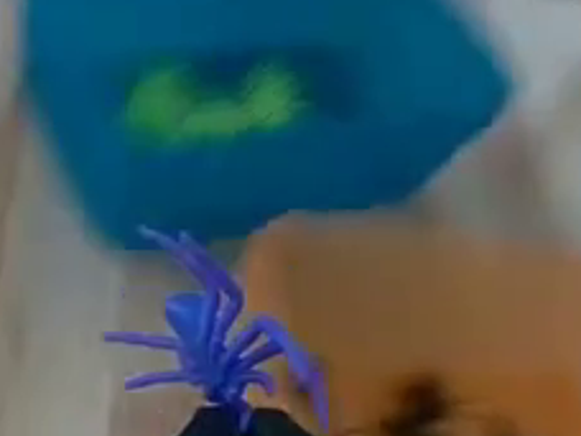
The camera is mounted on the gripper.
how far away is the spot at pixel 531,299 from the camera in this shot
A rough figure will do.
~320 millimetres
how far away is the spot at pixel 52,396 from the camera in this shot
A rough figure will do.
~265 millimetres
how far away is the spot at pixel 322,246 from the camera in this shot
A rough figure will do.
~271 millimetres
